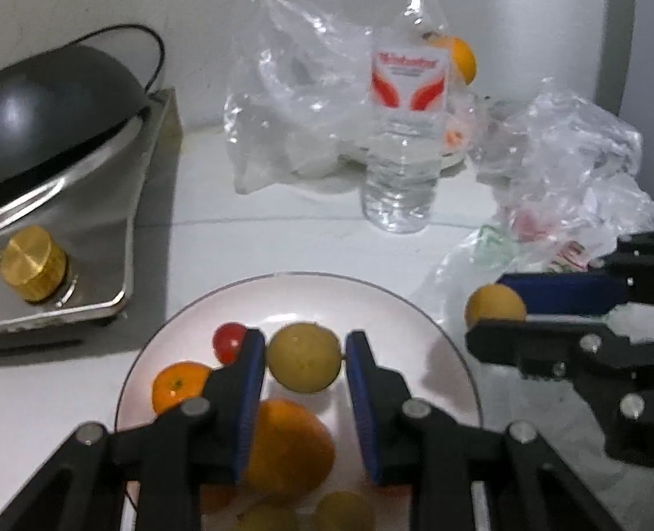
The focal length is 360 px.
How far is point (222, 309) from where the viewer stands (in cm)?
20.4

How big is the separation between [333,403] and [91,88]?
1.147 ft

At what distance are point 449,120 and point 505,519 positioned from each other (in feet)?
1.226

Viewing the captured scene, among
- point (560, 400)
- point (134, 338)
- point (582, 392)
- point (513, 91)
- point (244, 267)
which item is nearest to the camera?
point (582, 392)

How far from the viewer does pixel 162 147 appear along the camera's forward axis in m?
0.463

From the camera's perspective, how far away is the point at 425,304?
0.236 metres

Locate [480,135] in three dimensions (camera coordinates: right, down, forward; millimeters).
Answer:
(181, -148, 365)

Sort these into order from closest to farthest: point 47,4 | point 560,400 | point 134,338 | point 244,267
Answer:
point 560,400, point 134,338, point 244,267, point 47,4

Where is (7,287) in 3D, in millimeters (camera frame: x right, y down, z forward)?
(-193, 16, 150)

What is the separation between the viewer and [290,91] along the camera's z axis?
28.2cm

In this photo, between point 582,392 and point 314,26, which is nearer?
point 582,392

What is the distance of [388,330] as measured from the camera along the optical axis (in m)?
0.201

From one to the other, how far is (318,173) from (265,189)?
59mm

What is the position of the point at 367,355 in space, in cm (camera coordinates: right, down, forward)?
(1.3, 2.8, 10.6)

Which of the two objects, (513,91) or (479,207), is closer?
(479,207)

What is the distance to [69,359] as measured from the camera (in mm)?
196

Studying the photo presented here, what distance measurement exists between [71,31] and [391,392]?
2.024ft

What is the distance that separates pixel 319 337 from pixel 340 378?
0.285 ft

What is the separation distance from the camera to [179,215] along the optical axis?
0.326 meters

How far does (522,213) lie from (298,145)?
0.215 meters

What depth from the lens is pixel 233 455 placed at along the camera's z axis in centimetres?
6.8

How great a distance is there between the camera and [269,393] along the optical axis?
0.184 metres
